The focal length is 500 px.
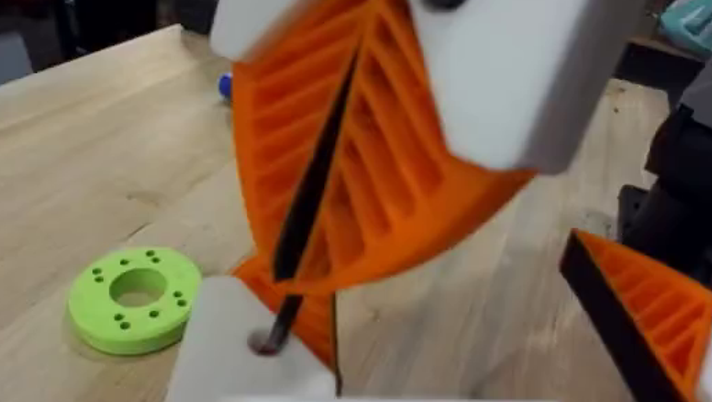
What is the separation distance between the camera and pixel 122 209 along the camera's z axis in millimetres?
436

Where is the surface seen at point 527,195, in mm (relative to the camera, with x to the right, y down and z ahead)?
(183, -5, 548)

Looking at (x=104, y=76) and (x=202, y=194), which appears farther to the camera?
(x=104, y=76)

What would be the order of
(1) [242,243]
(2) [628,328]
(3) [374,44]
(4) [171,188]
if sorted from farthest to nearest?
(4) [171,188] > (1) [242,243] > (2) [628,328] > (3) [374,44]

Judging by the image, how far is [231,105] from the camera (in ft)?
2.05

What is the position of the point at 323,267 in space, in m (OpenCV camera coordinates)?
(-0.009, 0.018, 0.136)

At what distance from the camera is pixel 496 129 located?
9.6 cm

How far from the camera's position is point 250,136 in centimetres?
14.9

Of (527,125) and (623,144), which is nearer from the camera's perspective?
(527,125)

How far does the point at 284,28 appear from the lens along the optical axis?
0.14 meters

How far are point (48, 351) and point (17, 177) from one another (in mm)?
217

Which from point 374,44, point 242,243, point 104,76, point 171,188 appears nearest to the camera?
point 374,44

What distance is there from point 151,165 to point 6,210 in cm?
13.2

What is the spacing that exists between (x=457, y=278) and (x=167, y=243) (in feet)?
0.80

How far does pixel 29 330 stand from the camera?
1.058 ft

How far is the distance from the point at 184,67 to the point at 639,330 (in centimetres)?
68.4

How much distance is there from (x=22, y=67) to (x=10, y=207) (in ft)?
3.97

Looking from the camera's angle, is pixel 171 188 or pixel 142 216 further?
pixel 171 188

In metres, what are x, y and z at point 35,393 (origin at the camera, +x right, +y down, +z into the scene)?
(-0.193, 0.115, 0.288)

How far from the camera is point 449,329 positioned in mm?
378

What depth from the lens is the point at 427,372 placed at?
34.3 centimetres

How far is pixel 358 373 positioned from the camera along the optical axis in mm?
334

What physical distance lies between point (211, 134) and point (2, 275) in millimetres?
262
